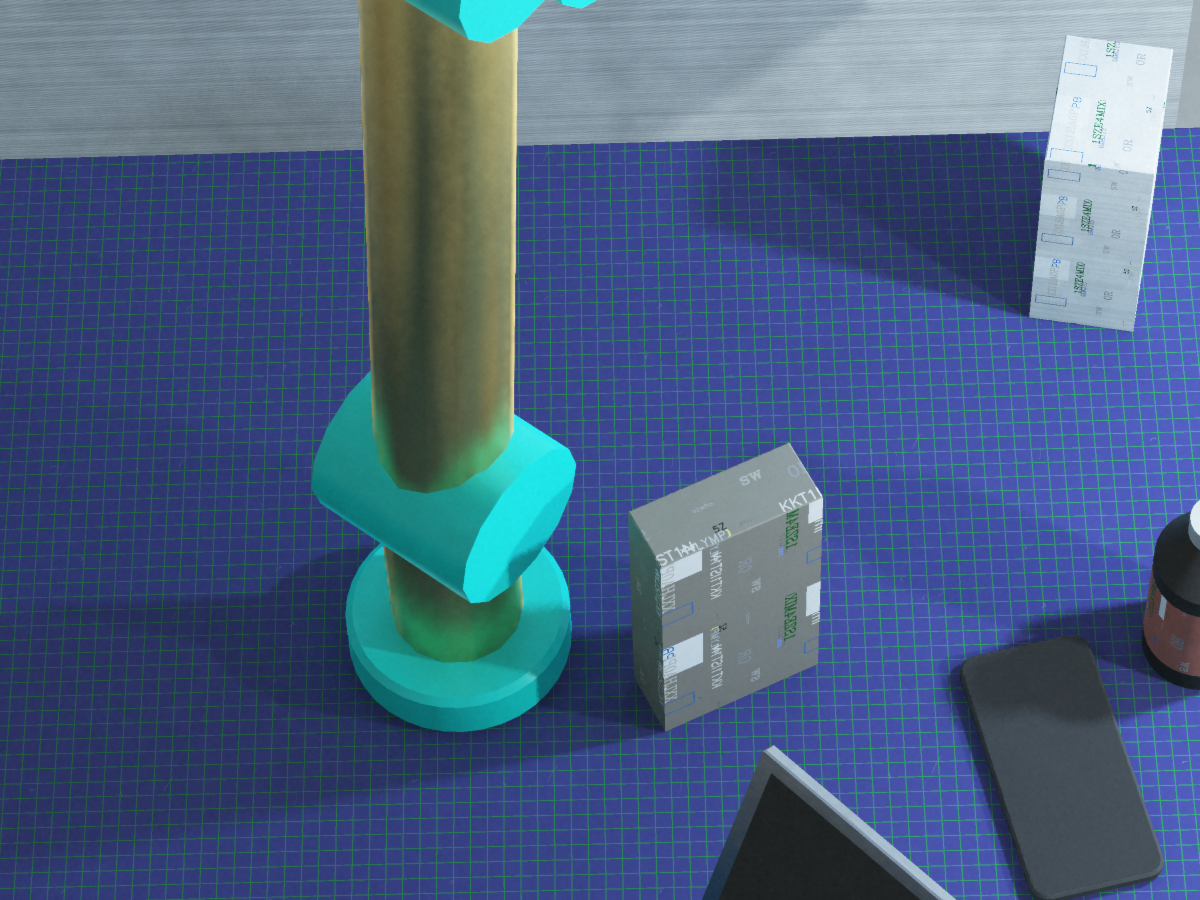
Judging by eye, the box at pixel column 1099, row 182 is 2.44 m from the camera.
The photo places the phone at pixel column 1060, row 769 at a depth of 2.40 m.
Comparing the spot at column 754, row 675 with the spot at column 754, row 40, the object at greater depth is the spot at column 754, row 40.
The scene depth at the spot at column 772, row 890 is 2.22 m.
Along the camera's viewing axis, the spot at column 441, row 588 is 2.34 m out.
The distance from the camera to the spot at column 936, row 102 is 3.08 m.
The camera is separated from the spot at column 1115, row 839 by 2.37 m.
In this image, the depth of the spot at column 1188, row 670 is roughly 2.41 m.
